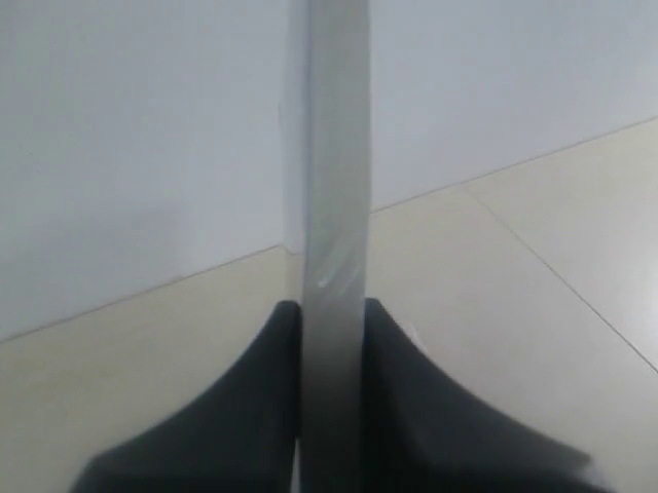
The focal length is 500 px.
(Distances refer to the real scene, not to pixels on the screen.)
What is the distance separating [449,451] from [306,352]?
0.140 feet

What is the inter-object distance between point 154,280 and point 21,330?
17.3cm

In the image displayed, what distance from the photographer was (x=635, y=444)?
0.676 m

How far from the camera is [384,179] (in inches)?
34.21

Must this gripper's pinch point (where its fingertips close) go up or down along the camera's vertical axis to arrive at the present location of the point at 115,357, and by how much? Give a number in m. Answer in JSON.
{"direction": "down", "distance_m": 0.143}

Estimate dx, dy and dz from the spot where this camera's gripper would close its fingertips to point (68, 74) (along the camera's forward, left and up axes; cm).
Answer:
(33.4, 23.1, 16.4)

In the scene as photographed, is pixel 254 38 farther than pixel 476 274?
No

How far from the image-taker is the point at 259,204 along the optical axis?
2.397 feet

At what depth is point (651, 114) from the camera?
126.8 centimetres

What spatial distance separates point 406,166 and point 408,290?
219 millimetres

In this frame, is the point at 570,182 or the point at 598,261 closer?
the point at 598,261

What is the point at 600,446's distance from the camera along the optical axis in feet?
2.190

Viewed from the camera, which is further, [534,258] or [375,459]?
[534,258]

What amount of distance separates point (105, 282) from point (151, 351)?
4.37 inches

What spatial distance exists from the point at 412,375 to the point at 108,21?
45.4 cm

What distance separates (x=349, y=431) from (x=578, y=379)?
0.752 m

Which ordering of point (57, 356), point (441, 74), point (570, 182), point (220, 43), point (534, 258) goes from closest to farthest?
point (220, 43) < point (57, 356) < point (441, 74) < point (534, 258) < point (570, 182)

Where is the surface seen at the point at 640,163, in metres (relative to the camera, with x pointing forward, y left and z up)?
(1.135, -0.694, 0.133)

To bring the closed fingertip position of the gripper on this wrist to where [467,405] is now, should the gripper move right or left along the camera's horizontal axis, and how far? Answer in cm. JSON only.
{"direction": "right", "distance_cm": 1.8}

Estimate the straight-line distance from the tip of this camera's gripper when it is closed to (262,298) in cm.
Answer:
65.0

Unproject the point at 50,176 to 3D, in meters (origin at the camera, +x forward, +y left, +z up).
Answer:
(0.519, 0.281, 0.048)

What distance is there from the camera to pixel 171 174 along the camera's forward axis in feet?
1.971

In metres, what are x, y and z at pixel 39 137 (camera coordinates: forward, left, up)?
(0.482, 0.271, 0.082)

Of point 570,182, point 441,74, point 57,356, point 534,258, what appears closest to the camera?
point 57,356

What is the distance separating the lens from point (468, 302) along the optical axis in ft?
2.632

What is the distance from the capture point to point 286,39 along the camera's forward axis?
54.6 centimetres

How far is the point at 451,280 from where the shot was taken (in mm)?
828
